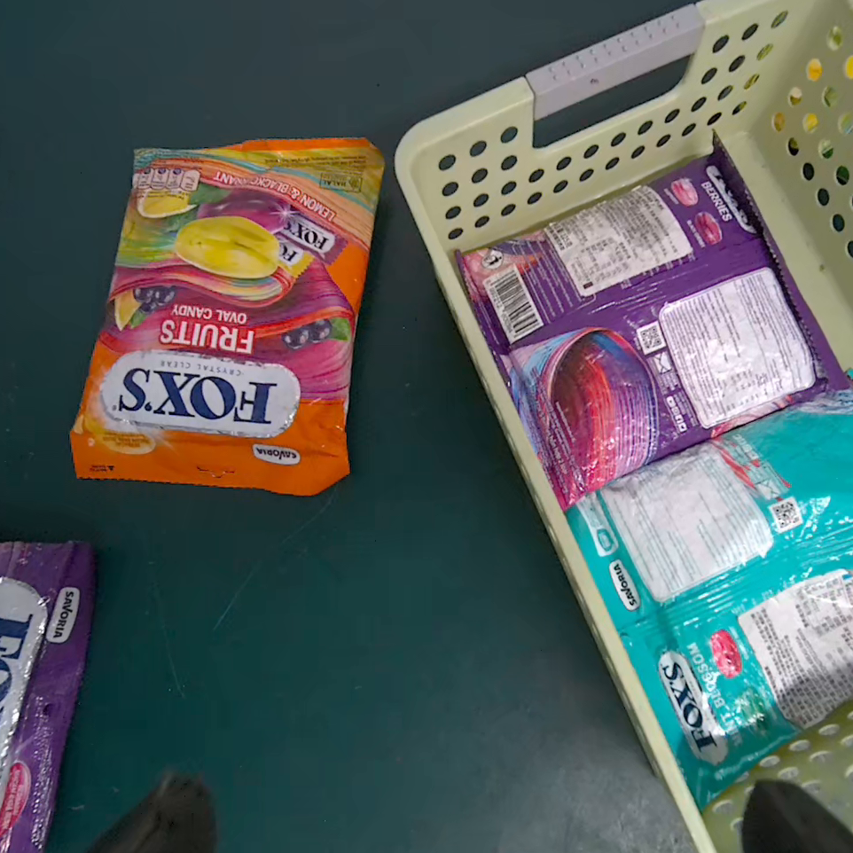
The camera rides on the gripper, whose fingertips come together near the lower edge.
Input: How much do the fingers need to go left or right to get in line with the teal candy bag seen at column 786, row 581 in m? Reply in plain English.
Output: It comes to 0.133 metres to the right.
Input: What is the depth gap between the gripper fingertips and the teal candy bag seen at column 786, row 581, along the approach direction only in m? Reply in plain English.
Output: 0.150 metres in the pointing direction.
